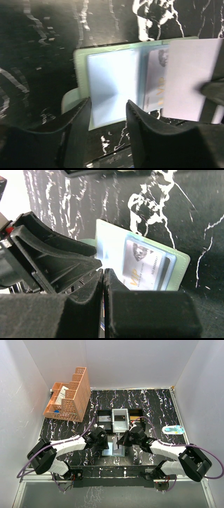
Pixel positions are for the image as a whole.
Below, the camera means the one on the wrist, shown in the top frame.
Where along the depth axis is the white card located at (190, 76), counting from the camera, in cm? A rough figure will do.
It's roughly 12 cm from the lens.
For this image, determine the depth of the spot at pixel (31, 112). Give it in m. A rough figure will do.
Around 0.14 m.
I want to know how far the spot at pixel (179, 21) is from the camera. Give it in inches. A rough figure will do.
About 6 in.
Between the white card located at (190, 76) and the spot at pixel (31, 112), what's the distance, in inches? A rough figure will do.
6 in
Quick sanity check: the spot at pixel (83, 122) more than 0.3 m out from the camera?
no
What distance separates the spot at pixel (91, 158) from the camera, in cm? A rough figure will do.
21 cm, roughly.
